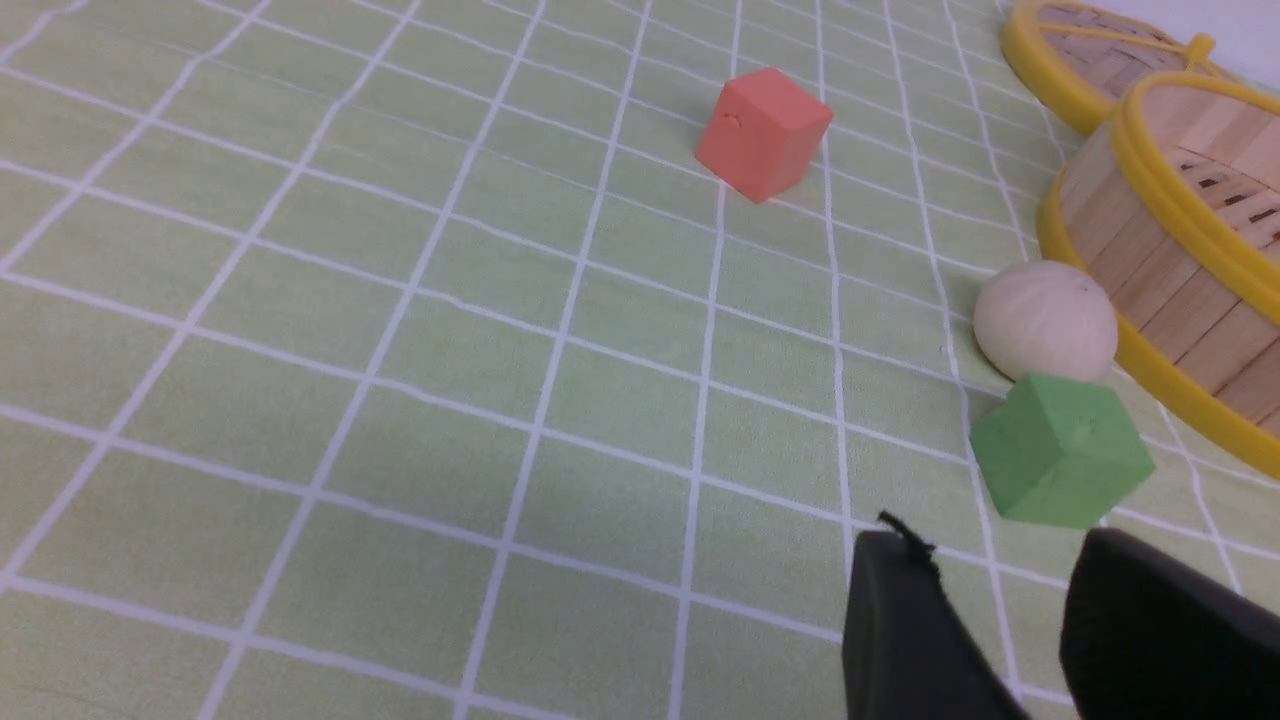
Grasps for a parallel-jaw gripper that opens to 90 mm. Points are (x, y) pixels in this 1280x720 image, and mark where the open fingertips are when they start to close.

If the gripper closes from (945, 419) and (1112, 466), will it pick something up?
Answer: Yes

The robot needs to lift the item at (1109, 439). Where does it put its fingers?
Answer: [[956, 398], [1129, 542]]

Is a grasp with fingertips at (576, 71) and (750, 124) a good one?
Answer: No

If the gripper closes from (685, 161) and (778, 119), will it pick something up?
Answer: Yes

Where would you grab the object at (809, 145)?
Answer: [[705, 115], [806, 193]]

